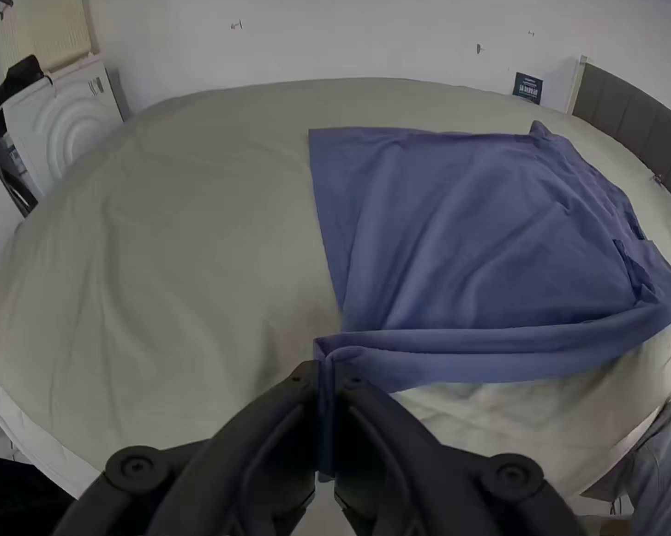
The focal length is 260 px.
The distance from the camera to the spot at pixel (143, 110) comes out to 0.747 m.
Relative to the camera, the spot at pixel (216, 205) sits at a depth of 0.289 m.
The distance from the camera to the spot at pixel (356, 197) is 0.284 m.
The camera sees the spot at pixel (499, 81) at a depth of 0.804 m.
The spot at pixel (196, 204) lies at roughly 0.293 m from the camera.
Looking through the camera, the spot at pixel (251, 375) is about 0.172 m away.
